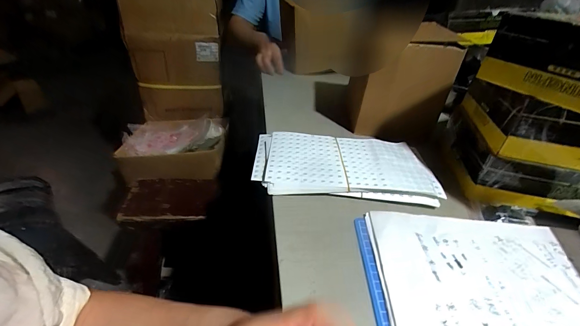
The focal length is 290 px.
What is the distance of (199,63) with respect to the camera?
38.53 inches

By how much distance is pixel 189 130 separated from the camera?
3.238 ft

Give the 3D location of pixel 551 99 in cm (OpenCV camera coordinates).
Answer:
(27.0, -6.5, 29.7)

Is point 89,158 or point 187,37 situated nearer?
point 187,37

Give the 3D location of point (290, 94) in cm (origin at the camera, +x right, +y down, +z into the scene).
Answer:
(0.1, -19.2, 80.9)

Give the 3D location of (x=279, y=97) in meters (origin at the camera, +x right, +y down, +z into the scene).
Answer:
(-0.030, -0.191, 0.834)

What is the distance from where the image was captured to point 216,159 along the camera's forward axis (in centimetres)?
84.2

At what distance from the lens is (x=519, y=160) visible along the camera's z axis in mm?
353

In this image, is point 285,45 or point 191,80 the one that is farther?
point 191,80

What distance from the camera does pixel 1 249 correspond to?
0.767ft

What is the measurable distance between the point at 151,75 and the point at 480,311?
102.2 centimetres

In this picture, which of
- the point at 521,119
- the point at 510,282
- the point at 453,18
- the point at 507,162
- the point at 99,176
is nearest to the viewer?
the point at 510,282

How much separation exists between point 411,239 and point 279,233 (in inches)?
5.83

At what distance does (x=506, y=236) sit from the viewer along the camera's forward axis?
0.338 m

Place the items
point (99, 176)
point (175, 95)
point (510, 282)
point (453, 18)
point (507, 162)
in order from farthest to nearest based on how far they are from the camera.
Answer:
point (99, 176), point (175, 95), point (453, 18), point (507, 162), point (510, 282)

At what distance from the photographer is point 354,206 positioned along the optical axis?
36.6cm

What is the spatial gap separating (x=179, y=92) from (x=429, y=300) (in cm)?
98.4

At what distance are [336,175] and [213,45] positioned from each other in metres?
0.739

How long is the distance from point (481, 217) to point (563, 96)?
0.159m

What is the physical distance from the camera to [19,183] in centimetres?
67.9

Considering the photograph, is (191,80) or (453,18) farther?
(191,80)

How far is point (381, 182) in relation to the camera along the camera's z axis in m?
0.383

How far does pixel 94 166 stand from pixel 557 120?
6.872 feet
